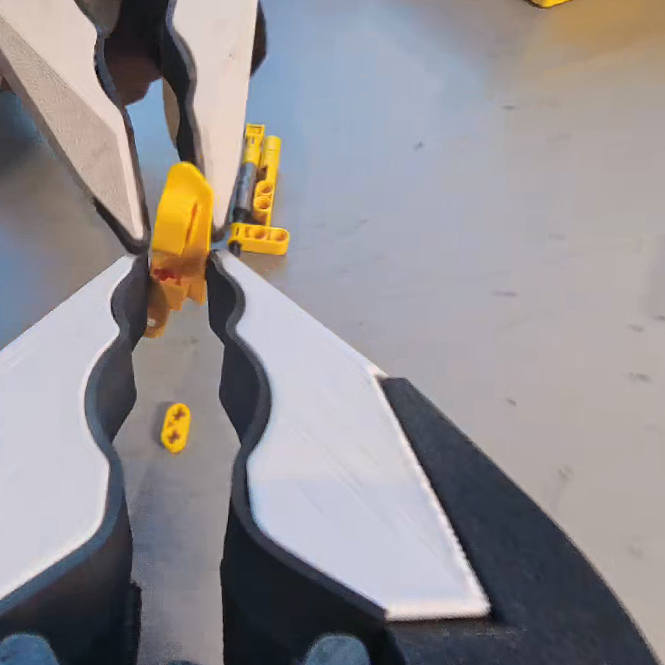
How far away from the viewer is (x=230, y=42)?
0.466ft

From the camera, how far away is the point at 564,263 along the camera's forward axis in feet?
0.82

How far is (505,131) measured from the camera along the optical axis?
0.29m

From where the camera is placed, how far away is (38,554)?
0.06m

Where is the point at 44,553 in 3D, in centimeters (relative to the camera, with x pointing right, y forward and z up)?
(-3.2, 6.3, -2.5)

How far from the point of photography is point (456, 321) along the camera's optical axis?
0.23 metres

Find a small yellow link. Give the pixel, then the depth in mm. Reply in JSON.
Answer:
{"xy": [174, 426], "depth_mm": 188}

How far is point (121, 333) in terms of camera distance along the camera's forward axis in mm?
101

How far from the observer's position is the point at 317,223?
0.25m

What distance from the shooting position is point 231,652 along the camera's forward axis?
0.518 feet
